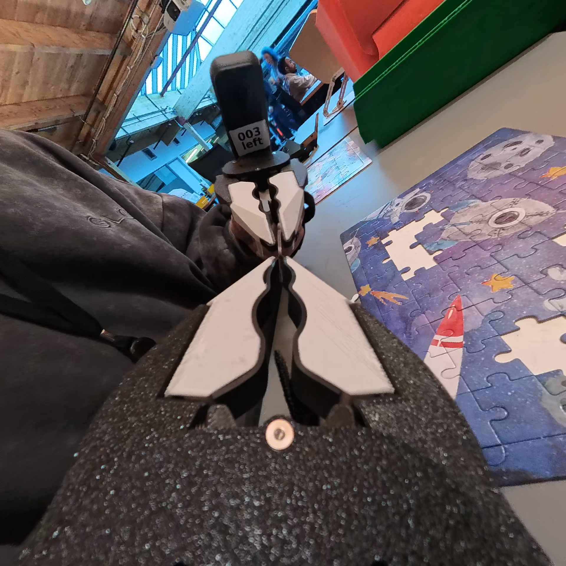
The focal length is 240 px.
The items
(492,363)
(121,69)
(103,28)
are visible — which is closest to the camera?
(492,363)

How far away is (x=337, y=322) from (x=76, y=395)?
0.27 meters

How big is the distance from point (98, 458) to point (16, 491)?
0.767 ft

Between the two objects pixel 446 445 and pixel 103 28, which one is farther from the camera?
pixel 103 28

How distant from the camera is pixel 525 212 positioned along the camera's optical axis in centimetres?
19.1

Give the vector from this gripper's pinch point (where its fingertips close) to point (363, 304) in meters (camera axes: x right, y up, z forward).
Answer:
(0.083, -0.037, 0.091)

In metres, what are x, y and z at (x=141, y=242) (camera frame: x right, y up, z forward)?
(-0.187, 0.053, 0.313)

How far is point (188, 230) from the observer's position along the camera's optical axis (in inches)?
16.98

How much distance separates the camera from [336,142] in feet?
2.40

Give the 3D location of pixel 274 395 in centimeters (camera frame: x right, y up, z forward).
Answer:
(-0.9, -11.7, 24.6)

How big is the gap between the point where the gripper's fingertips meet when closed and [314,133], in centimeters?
121.3

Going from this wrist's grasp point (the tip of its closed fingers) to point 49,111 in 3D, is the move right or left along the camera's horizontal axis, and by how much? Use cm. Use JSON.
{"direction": "left", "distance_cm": 358.2}

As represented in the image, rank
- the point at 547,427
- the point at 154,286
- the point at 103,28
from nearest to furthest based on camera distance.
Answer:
the point at 547,427 < the point at 154,286 < the point at 103,28

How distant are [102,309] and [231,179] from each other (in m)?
0.21

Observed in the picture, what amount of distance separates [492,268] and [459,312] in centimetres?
4.4

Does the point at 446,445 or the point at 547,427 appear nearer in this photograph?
the point at 446,445

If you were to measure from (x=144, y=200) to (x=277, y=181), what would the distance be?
0.30 meters

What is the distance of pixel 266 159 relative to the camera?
25.4 centimetres

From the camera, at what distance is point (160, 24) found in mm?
3663

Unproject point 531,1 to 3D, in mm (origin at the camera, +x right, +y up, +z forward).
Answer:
(325, 369, 311)

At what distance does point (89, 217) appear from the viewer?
28.7cm

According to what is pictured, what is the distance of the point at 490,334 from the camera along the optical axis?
6.07 inches

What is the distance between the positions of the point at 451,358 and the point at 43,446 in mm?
323

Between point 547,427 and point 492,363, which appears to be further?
point 492,363

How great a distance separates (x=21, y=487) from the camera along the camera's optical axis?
179 millimetres

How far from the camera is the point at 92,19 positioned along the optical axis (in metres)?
3.37

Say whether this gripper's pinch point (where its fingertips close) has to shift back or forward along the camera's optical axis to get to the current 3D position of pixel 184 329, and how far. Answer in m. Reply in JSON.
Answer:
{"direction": "back", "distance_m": 0.068}
